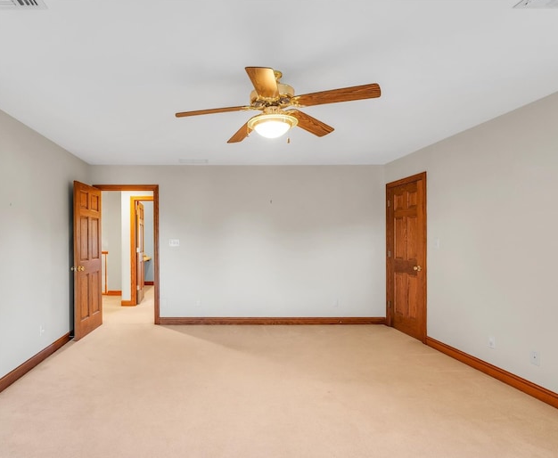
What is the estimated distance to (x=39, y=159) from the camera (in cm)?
336

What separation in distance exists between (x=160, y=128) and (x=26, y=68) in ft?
4.00

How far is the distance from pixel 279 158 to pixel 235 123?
1.49 meters

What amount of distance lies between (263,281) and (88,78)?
134 inches

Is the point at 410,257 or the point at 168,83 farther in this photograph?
the point at 410,257

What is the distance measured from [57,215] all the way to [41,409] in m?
2.24

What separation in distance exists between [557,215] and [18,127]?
4.85 meters

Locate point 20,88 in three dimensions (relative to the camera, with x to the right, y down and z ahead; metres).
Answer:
(-1.93, -1.05, 2.30)

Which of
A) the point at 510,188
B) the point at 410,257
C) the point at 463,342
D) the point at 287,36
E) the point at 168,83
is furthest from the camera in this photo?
the point at 410,257

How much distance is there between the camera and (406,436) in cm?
208

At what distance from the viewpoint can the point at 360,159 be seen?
459cm

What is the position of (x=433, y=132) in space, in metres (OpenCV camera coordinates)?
(1.70, -1.06, 3.35)

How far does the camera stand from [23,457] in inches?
74.1

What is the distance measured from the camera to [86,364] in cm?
323

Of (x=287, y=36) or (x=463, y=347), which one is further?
(x=463, y=347)

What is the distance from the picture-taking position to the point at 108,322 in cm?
483

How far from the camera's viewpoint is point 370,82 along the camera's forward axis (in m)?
2.22

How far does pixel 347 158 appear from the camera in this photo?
4.47 m

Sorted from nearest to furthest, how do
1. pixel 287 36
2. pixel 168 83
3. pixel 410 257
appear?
pixel 287 36, pixel 168 83, pixel 410 257

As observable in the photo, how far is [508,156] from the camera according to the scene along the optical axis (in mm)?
2824

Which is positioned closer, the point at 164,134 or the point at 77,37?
the point at 77,37

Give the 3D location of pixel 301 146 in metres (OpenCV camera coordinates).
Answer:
(0.29, -1.04, 3.84)

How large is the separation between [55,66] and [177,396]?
8.56 feet
